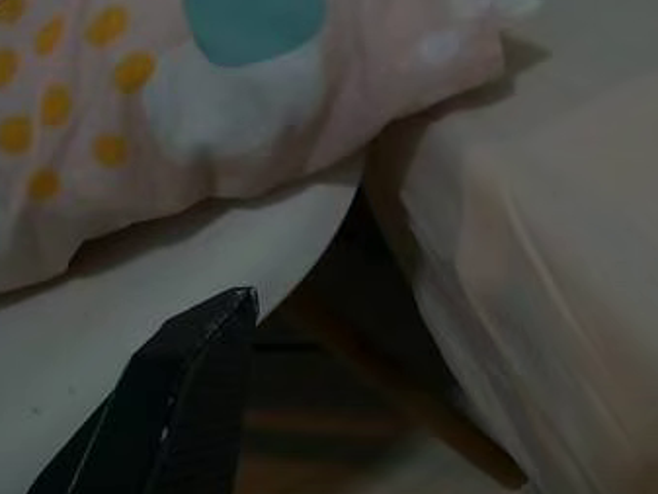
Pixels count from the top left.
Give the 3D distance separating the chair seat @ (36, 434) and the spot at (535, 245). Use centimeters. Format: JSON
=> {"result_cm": 19.2}
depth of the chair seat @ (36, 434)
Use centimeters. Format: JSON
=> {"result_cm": 30.5}
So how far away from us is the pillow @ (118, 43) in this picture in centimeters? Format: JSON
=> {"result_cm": 28.6}
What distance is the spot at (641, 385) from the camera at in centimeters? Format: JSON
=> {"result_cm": 20.9}
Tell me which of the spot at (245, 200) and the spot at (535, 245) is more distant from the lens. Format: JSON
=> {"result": "spot at (245, 200)"}
